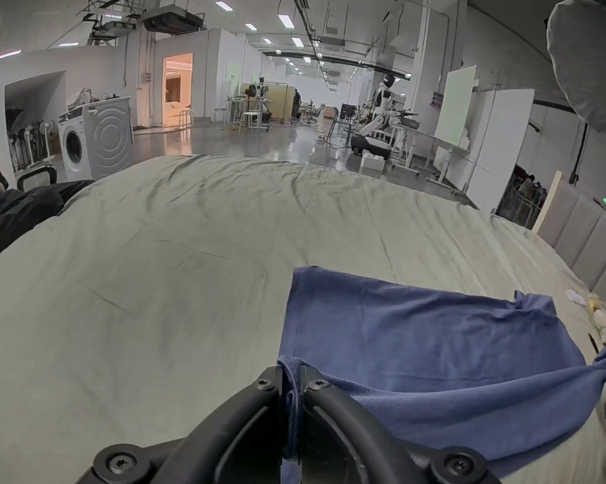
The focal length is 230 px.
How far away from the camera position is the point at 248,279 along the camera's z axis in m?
0.306

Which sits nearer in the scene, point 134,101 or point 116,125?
point 116,125

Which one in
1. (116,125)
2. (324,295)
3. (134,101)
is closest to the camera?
(324,295)

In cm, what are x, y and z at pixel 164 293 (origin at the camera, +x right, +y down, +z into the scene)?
(-17.7, 6.2, 25.9)

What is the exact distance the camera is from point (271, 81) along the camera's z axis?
6.096m

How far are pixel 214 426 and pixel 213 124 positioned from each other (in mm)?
7039

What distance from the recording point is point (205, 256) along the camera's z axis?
332 millimetres

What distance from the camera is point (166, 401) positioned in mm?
152

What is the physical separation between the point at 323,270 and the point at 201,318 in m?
0.169

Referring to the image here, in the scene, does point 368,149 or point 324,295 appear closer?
point 324,295

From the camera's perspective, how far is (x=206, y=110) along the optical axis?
5.676 metres

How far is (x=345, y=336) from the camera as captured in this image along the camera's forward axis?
249 mm

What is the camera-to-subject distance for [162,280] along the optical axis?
277 millimetres

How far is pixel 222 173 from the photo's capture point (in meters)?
0.679

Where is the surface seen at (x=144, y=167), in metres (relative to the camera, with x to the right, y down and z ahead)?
(-0.572, -0.291, 0.708)

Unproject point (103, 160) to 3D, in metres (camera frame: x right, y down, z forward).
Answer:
(-1.788, -0.813, 1.540)

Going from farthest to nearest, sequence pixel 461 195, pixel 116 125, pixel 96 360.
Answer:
pixel 461 195, pixel 116 125, pixel 96 360

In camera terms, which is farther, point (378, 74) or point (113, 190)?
point (378, 74)

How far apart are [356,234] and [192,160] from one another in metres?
0.680

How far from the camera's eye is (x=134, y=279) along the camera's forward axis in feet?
0.879

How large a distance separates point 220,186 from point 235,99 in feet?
21.261

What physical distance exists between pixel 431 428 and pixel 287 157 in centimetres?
350.4

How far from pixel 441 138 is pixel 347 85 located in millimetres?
3918
